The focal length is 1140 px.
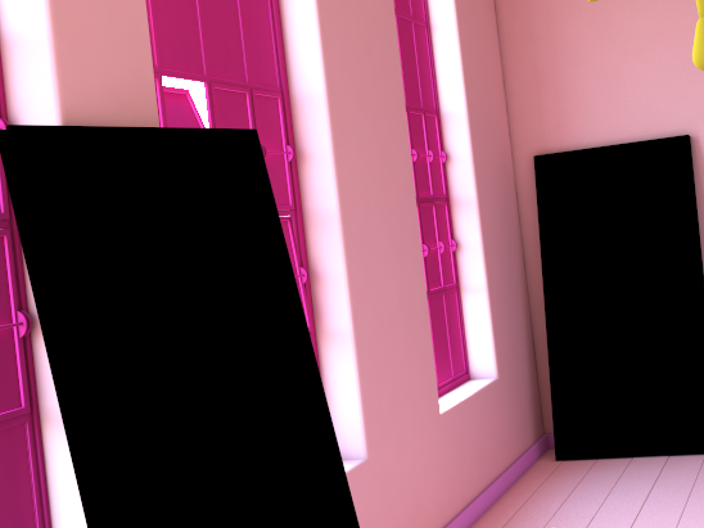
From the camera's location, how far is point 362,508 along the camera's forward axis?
5.35m

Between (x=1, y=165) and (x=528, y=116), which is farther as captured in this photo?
(x=528, y=116)

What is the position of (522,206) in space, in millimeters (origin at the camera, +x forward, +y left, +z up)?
(8518, -1285, 435)

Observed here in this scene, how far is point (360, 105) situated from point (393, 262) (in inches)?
33.4

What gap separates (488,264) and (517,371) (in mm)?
889

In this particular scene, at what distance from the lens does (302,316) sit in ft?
13.7

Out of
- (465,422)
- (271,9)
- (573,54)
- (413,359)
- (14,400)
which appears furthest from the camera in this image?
(573,54)

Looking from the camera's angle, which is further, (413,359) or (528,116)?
(528,116)

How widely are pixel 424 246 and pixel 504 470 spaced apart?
64.1 inches

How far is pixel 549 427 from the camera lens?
28.1 ft

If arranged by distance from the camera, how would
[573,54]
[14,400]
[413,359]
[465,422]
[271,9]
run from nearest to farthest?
[14,400] → [271,9] → [413,359] → [465,422] → [573,54]

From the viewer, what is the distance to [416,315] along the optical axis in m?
6.26

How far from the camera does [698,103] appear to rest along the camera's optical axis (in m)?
7.96

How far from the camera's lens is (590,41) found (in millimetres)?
8227

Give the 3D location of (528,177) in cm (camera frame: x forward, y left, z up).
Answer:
(848, -133, 65)

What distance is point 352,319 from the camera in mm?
5455

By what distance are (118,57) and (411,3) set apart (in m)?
3.83

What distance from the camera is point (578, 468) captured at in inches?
307

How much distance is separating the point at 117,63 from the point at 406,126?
2786 mm

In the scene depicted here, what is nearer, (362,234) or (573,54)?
(362,234)

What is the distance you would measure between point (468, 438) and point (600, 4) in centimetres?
342

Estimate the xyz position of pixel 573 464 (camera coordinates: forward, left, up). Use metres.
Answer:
(7.93, -1.55, -1.40)

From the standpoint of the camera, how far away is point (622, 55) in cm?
814
